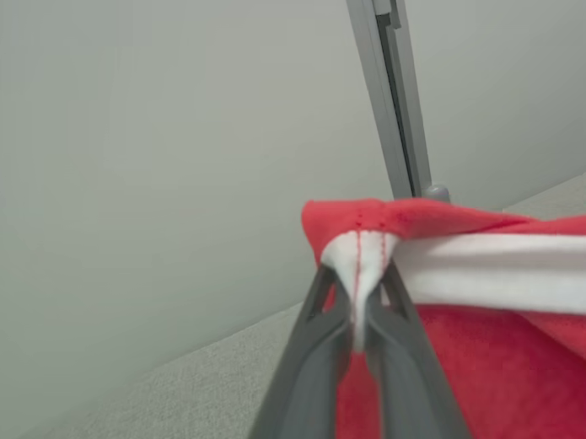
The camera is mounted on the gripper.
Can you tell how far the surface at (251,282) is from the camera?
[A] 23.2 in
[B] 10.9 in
[A] 23.2 in
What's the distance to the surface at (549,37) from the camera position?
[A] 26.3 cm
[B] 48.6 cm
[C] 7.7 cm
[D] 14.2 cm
[B] 48.6 cm
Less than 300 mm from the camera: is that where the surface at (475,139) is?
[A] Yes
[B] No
[B] No
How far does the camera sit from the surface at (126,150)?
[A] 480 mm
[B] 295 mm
[A] 480 mm
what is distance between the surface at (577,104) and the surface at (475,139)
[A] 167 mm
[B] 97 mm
[A] 167 mm
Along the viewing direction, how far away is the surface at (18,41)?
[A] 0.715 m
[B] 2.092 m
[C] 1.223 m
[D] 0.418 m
[D] 0.418 m
